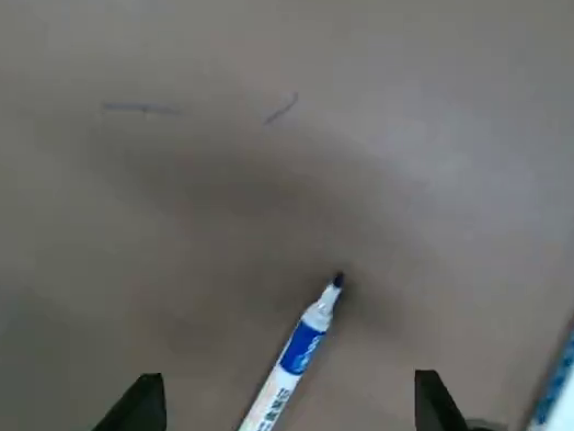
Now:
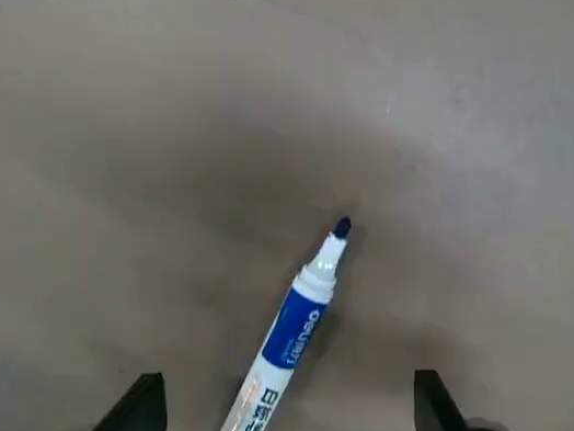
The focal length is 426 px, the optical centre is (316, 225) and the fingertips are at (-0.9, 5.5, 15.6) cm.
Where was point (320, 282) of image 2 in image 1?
[321, 316]
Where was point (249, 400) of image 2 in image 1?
[268, 396]
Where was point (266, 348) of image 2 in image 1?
[282, 360]
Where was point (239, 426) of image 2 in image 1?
[260, 414]
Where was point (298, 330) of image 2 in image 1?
[305, 349]
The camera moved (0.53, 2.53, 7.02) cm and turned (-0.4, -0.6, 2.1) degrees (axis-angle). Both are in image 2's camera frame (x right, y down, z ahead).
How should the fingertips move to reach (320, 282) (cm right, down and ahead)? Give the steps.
Match in image 1: (321, 316)
Lens distortion: small
Corrected for the turn = (321, 316) rotated by (0.4, 0.6, -2.1) degrees = (329, 313)
Disparity in y = 313 - 282 = 31 px
Pixels from centre = 313 - 225 = 88 px
Depth = (focal length × move down - pixels from centre × move ahead) / disparity = (426 × 2.53 - 88 × 7.02) / 31 = (1077.78 - 617.76) / 31 = 460.02 / 31 = 14.8 cm
Right of the camera = (x - centre x) × depth / focal length = (320 - 316) × 14.8 / 426 = 0.1 cm
Down from the camera = (y - centre y) × depth / focal length = (282 - 225) × 14.8 / 426 = 2.0 cm
From the fingertips = (right, down, depth) - fingertips = (0.1, 2.0, 14.8) - (-0.9, 5.5, 15.6) = (1.0, -3.5, -0.8) cm
Between the fingers? no
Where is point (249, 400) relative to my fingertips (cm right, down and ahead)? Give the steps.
Match in image 1: (268, 396)
Lens distortion: small
Corrected for the turn = (268, 396) rotated by (0.4, 0.6, -2.1) degrees = (279, 394)
Disparity in x = 279 - 249 = 30 px
Pixels from centre = 279 - 316 = -37 px
Depth = (focal length × move right - pixels from centre × move ahead) / disparity = (426 × 0.53 - (-37) × 7.02) / 30 = (225.78 - (-259.74)) / 30 = 485.52 / 30 = 16.2 cm
Right of the camera = (x - centre x) × depth / focal length = (249 - 316) × 16.2 / 426 = -2.5 cm
Down from the camera = (y - centre y) × depth / focal length = (400 - 225) × 16.2 / 426 = 6.7 cm
From the fingertips = (right, down, depth) - fingertips = (-2.5, 6.7, 16.2) - (-0.9, 5.5, 15.6) = (-1.6, 1.2, 0.6) cm
Between the fingers? maybe
